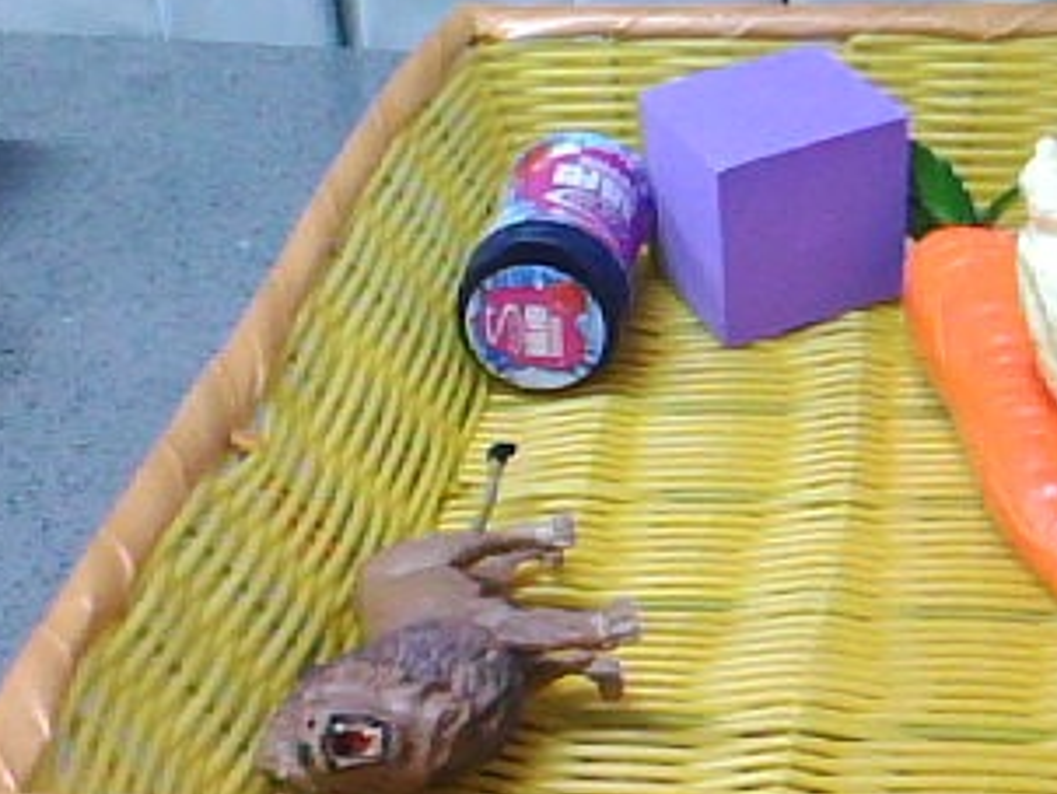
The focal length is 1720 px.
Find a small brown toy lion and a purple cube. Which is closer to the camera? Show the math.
Small brown toy lion: at (446, 666), depth ~ 34.4 cm
Purple cube: at (775, 187), depth ~ 48.0 cm
Compare the depths: 34.4 < 48.0
Closer: small brown toy lion
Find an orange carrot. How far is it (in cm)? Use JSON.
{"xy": [1009, 407], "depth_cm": 43.6}
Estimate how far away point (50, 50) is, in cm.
77.5
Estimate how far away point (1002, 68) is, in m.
0.545
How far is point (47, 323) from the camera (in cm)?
56.6
